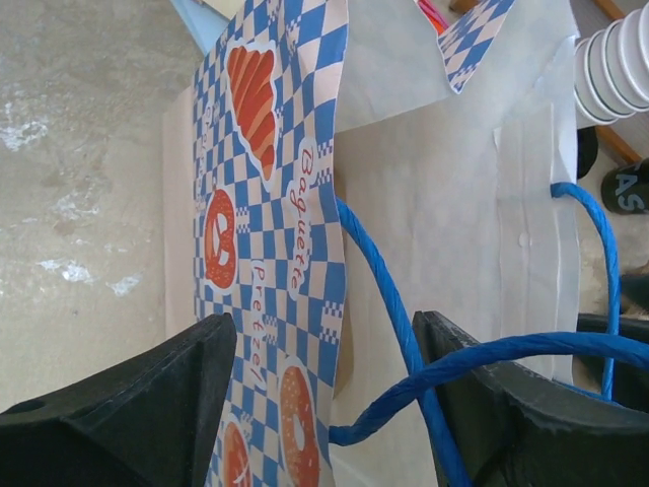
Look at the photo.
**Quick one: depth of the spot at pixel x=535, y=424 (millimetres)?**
Around 61 millimetres.

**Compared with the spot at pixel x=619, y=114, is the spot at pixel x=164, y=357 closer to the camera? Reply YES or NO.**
YES

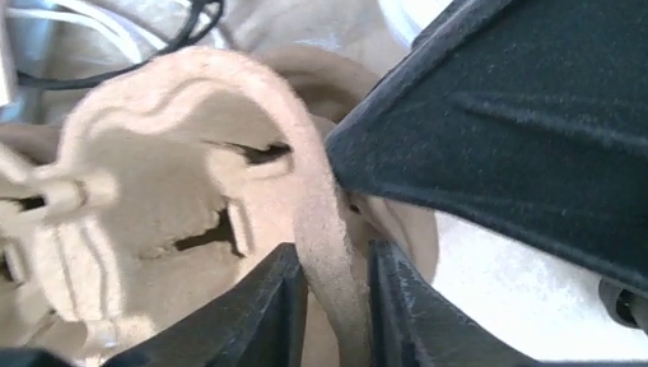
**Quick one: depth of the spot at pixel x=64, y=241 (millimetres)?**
Around 176 millimetres.

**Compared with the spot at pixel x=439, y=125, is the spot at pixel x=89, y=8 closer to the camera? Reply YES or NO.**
NO

